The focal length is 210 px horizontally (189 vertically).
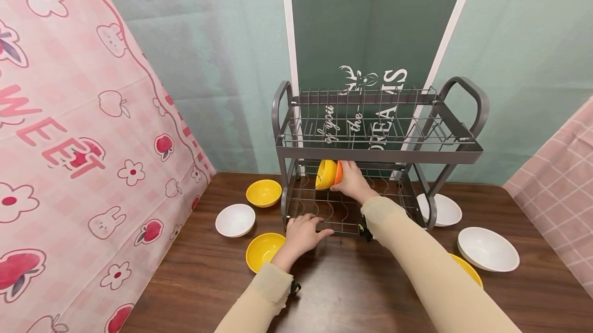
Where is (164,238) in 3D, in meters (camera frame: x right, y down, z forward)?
(-0.349, 0.217, 0.582)

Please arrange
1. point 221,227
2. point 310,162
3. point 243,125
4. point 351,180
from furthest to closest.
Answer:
1. point 310,162
2. point 243,125
3. point 221,227
4. point 351,180

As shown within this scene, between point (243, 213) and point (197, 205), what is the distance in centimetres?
21.8

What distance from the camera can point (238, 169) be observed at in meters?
0.818

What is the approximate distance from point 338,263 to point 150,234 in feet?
1.597

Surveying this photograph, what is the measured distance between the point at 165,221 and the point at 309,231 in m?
0.396

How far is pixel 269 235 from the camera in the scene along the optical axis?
0.537 metres

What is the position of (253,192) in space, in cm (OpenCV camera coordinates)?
(-12.1, 9.2, 67.6)

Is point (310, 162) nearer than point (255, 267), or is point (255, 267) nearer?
point (255, 267)

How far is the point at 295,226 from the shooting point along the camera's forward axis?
509 mm

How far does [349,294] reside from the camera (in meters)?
0.484

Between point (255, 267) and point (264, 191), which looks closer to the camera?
point (255, 267)

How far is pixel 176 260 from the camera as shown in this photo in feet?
1.911

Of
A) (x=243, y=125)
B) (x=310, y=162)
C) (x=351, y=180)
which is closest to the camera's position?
(x=351, y=180)

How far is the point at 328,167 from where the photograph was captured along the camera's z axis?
601 millimetres

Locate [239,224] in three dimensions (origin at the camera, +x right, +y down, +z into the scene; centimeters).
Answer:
(-14.5, 17.6, 58.9)

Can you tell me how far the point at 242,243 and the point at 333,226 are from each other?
269 millimetres

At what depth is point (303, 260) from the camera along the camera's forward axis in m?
0.558

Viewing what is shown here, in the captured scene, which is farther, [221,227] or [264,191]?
[264,191]

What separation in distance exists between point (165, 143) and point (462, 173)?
0.882 m

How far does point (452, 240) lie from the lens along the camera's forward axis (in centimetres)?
55.8

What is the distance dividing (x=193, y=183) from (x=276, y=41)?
51.2 centimetres

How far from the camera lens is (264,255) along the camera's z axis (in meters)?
0.537
